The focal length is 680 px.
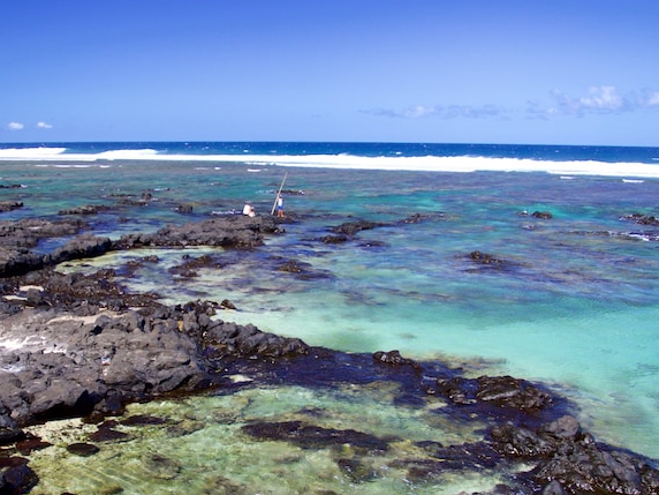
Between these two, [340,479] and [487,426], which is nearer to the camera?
[340,479]

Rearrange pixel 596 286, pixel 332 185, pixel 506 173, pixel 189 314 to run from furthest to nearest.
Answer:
pixel 506 173 → pixel 332 185 → pixel 596 286 → pixel 189 314

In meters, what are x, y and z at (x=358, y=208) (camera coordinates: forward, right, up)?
(38.51, 1.59, 2.17)

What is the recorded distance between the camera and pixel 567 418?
985 cm

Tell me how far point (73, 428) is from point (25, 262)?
11260 millimetres

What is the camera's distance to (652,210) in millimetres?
39203

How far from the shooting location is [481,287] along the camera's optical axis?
743 inches

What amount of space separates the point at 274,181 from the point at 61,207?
2147 centimetres

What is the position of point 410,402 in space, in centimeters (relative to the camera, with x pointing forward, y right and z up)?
(1072, 127, -244)

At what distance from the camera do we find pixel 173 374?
10.8m

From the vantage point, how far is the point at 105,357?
442 inches

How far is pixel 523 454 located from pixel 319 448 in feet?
8.97

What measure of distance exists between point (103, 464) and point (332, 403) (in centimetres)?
368

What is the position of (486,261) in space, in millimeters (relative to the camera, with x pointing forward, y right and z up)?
(22803, 5133, -479)

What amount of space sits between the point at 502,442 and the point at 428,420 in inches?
44.6

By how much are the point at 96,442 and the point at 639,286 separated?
1614 cm

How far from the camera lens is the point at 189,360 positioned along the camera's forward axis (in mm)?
11209

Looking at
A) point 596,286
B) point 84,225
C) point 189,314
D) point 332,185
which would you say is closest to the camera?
point 189,314

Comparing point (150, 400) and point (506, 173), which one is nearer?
point (150, 400)

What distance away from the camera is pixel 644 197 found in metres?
46.4

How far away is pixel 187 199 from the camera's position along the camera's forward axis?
134 ft

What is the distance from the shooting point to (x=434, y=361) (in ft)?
41.7

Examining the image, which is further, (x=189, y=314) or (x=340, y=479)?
(x=189, y=314)
